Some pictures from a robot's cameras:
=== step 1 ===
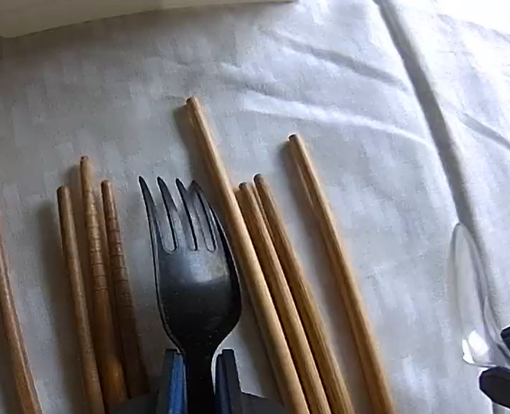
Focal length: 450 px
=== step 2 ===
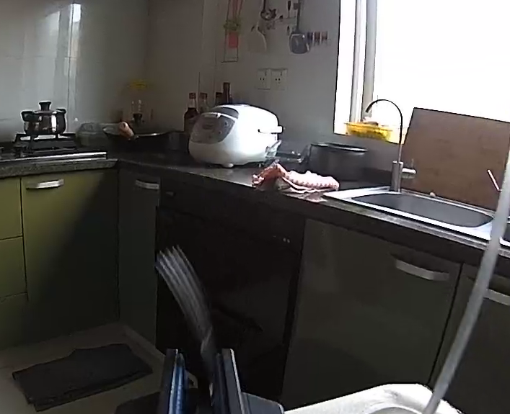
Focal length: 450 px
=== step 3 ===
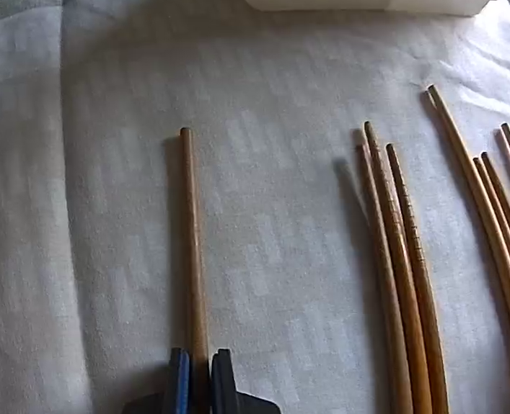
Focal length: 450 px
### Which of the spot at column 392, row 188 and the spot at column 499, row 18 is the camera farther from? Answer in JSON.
{"estimate": "spot at column 499, row 18"}

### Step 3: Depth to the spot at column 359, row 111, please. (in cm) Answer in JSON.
{"estimate_cm": 16.4}

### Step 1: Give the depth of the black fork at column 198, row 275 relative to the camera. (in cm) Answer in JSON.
{"estimate_cm": 12.1}

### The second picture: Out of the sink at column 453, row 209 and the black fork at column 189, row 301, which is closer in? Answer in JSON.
{"estimate": "black fork"}

